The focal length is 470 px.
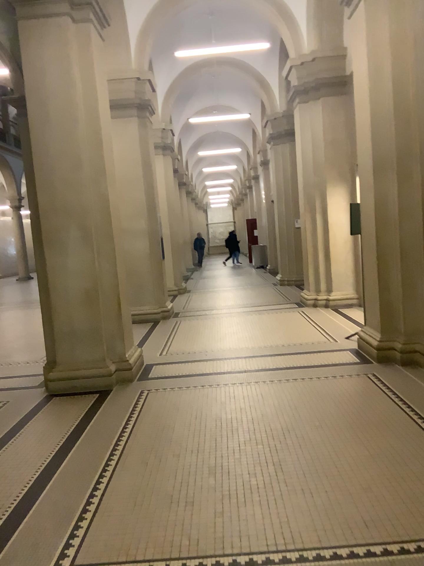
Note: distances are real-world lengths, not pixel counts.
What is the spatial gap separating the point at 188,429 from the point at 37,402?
1.77 meters

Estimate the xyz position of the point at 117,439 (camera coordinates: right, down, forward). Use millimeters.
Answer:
(-740, 1283, 3676)

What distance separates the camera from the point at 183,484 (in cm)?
293

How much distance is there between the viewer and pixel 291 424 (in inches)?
145

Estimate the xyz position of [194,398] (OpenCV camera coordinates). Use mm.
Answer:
(-161, 1164, 4492)

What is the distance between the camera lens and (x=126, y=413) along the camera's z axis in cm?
423

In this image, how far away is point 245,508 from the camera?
2621mm

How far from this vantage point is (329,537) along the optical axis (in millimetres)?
2336

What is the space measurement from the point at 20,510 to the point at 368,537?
197 cm

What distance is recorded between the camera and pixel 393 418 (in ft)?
12.0

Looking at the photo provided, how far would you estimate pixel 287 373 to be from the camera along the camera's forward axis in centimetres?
496

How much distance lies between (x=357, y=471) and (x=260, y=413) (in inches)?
45.5

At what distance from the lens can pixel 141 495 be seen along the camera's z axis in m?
2.84

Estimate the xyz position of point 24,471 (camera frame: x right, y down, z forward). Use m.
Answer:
(-1.31, 1.36, 3.28)

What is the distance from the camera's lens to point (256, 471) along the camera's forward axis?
9.91 ft
